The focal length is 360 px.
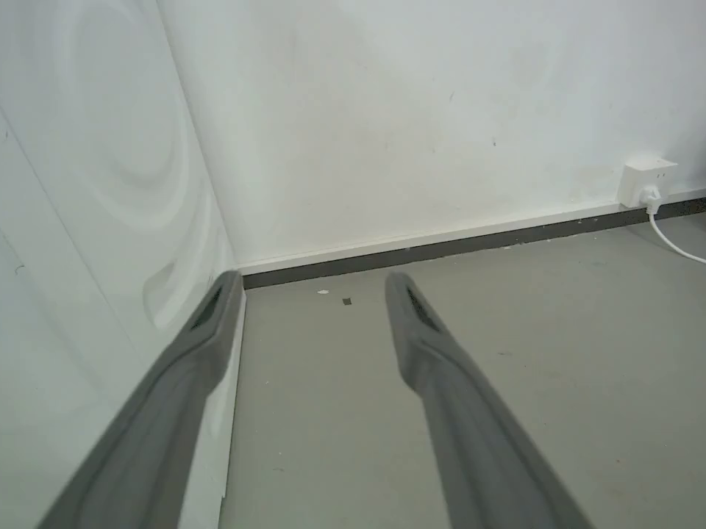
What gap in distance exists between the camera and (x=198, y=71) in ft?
1.903

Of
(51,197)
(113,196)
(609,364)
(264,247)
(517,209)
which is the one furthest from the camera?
(517,209)

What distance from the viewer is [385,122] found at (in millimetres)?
692

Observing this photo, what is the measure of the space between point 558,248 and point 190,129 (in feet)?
2.674

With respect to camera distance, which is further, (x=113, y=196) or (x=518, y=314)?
(x=518, y=314)

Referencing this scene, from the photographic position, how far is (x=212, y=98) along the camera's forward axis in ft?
1.990

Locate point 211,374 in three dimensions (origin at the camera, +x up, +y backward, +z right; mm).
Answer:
(-25, -80, -33)

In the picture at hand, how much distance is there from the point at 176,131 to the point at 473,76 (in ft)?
1.733

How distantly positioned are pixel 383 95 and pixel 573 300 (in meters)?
0.527

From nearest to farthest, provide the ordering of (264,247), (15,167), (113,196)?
(15,167), (113,196), (264,247)

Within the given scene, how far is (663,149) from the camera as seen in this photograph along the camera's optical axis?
84.1 centimetres

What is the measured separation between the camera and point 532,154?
0.788m

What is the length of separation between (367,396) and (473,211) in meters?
0.472

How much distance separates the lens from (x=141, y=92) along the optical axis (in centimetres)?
39.4

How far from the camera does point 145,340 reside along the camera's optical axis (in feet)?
1.025

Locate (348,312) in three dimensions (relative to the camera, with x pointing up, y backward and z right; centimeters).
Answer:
(-9.9, -75.4, -1.2)

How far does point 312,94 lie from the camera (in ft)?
2.098

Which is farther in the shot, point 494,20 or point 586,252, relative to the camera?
point 586,252

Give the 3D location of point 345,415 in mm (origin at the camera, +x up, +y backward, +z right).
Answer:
(-235, -567, -14)

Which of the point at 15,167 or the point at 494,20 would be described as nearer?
the point at 15,167

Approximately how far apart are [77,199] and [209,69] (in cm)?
44.4

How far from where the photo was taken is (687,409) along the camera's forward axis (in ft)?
1.778

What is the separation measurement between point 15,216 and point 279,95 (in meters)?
0.529
